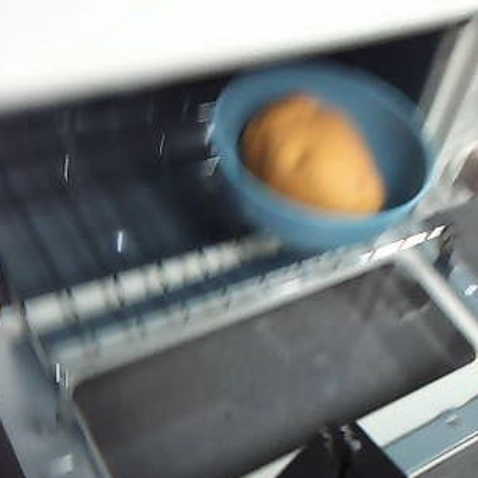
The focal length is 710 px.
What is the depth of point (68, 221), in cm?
41.5
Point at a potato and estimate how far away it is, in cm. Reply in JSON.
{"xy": [303, 144], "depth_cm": 38.0}
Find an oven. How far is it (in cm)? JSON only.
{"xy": [160, 348], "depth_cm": 43.6}
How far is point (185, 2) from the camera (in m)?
0.311
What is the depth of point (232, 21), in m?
0.309
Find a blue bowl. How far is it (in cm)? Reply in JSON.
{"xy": [383, 113], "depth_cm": 42.4}
